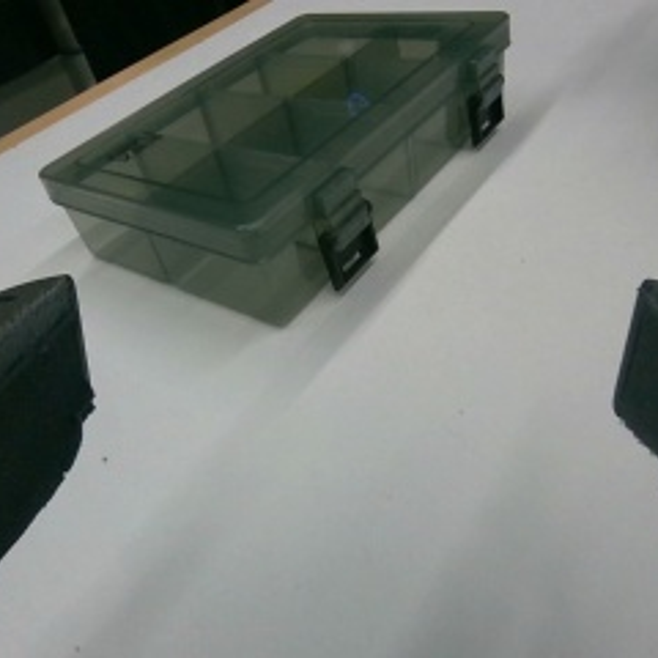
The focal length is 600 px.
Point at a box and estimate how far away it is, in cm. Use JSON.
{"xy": [283, 182], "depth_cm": 20.8}
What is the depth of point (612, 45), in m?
0.350
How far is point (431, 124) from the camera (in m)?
0.258
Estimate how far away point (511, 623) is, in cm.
13.3
